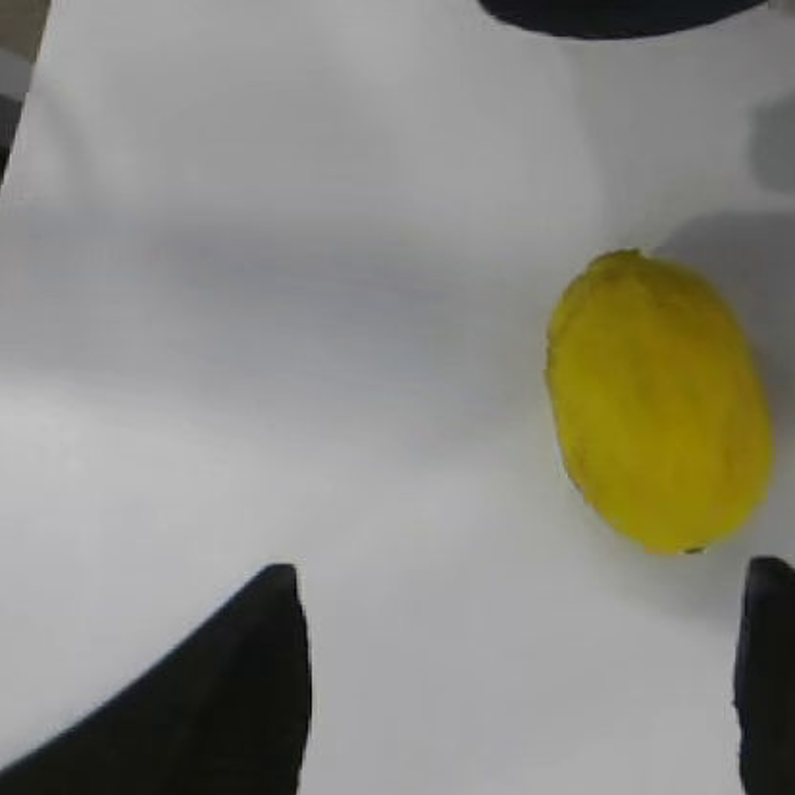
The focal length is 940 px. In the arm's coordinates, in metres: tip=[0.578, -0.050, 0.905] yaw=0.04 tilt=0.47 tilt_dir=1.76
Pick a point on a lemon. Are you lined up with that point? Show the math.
Lemon: pixel (665, 434)
Going straight down, the gripper lands at: (545, 542)
Gap right in the picture ≈ 0.027 m
Gap up in the picture ≈ 0.027 m
Picture right, in the arm's axes = (cos(yaw), sin(yaw)) = (cos(0.04), sin(0.04)) = (0.999, 0.040)
Picture up, in the arm's axes = (-sin(yaw), cos(yaw)) = (-0.040, 0.999)
Move = gap right × picture right + gap up × picture up = 0.027 × (0.999, 0.040) + 0.027 × (-0.040, 0.999) = (0.026, 0.028) m
New position = tip + move = (0.578, -0.050) + (0.026, 0.028) = (0.604, -0.022) m
Distance to move = √(0.026² + 0.028²) = 0.038 m
Lined up (within 0.02 m)? 0.038 ≥ 0.02, so no
